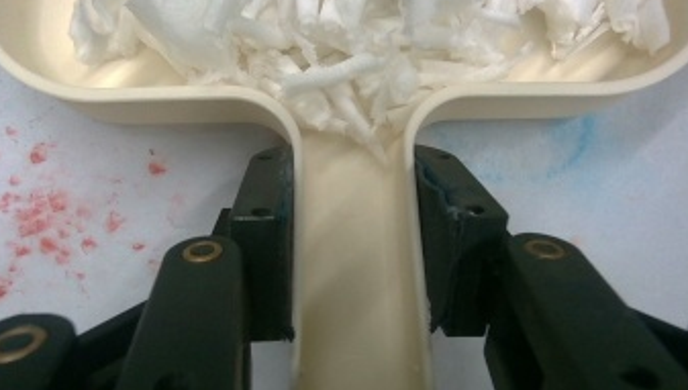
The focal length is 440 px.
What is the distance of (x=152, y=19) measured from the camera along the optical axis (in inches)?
3.70

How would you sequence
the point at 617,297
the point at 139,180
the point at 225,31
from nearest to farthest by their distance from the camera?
the point at 617,297 < the point at 225,31 < the point at 139,180

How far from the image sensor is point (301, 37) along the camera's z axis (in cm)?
10.0

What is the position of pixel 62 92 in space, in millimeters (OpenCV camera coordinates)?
(-59, -21, 90)

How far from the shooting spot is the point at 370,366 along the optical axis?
0.10m

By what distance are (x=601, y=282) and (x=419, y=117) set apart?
49mm

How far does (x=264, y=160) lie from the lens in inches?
3.74

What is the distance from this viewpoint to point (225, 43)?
97mm

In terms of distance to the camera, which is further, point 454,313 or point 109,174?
point 109,174

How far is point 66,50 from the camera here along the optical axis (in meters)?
0.11

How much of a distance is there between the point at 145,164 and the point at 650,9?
13.0 centimetres

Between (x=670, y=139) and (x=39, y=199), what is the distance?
0.562 ft

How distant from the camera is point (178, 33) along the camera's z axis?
3.71 inches

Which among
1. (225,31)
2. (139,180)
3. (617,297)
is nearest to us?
(617,297)

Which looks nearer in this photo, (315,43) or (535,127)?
(315,43)

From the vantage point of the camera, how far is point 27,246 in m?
0.11

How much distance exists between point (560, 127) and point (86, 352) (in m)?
0.12

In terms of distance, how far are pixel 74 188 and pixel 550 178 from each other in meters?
0.13

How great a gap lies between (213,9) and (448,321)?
7.9 centimetres

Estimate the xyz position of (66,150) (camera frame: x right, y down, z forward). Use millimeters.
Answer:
(-76, -12, 118)

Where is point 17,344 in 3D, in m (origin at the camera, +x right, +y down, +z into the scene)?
(-0.040, 0.018, 0.051)

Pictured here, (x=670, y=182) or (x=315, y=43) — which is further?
(x=670, y=182)

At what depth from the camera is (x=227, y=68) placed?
3.95 inches
